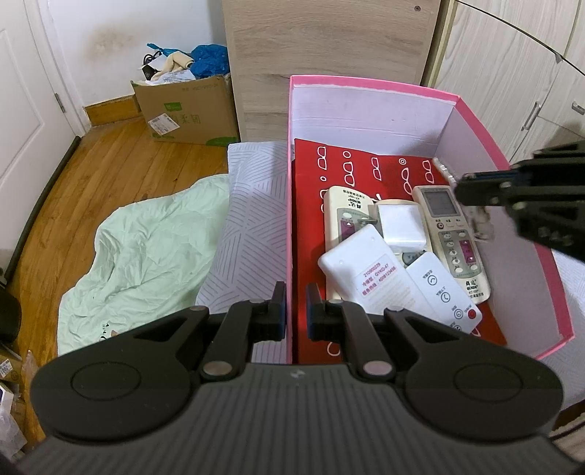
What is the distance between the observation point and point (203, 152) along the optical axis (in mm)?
867

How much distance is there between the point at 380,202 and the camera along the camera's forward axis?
270 millimetres

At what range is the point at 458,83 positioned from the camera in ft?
1.615

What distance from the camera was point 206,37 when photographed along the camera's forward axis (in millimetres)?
749

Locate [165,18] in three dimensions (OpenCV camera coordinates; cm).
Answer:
(-46.7, -74.2, 67.7)

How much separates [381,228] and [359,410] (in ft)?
0.635

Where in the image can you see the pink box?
[291,219]

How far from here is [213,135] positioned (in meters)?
0.828

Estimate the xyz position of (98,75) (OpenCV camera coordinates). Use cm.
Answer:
(-87.9, -66.8, 83.2)

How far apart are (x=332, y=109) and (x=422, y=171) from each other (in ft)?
0.437

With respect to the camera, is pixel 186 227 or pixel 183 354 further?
pixel 186 227

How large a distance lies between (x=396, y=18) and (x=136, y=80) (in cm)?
86.5

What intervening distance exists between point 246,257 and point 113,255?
1.725 feet

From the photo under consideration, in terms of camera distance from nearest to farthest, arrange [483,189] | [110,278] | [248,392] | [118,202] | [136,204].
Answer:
[248,392] → [483,189] → [110,278] → [136,204] → [118,202]

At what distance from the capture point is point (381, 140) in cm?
32.0

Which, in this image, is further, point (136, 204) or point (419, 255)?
point (136, 204)

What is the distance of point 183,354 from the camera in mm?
66

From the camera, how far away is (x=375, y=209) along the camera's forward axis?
9.49 inches
